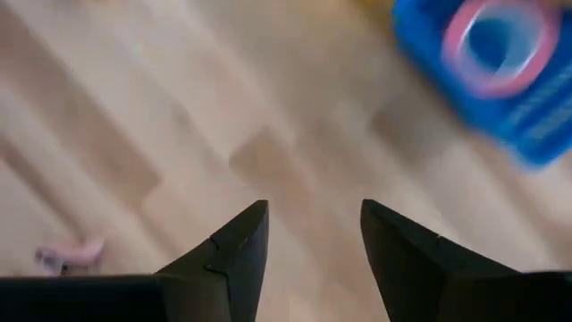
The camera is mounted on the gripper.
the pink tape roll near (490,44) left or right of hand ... right
